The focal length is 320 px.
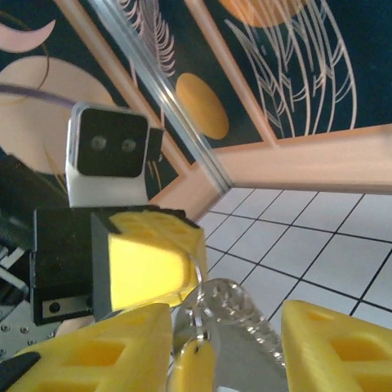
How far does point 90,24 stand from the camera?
2.483ft

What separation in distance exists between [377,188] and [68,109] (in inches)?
26.02

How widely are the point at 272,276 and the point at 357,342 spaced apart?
0.46 metres

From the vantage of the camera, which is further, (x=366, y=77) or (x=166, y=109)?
(x=166, y=109)

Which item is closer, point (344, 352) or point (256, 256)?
point (344, 352)

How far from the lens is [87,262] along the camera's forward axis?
0.633 ft

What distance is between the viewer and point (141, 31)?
29.86 inches

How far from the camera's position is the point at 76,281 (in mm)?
190

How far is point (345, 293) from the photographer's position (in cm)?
40.3

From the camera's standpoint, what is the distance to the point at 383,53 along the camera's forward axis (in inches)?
15.57

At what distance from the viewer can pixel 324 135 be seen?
558 mm

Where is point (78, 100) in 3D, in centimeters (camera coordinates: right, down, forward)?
(-26.6, -21.7, 75.5)

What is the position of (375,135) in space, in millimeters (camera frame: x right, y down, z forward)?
(278, -94, 480)

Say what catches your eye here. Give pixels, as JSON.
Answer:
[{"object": "small yellow key", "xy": [196, 368]}, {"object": "wire ring", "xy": [200, 280]}]

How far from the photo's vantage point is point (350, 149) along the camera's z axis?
0.53 meters

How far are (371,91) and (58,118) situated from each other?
630 millimetres

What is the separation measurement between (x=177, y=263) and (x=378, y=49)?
0.42 m

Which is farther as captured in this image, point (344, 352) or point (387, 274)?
point (387, 274)
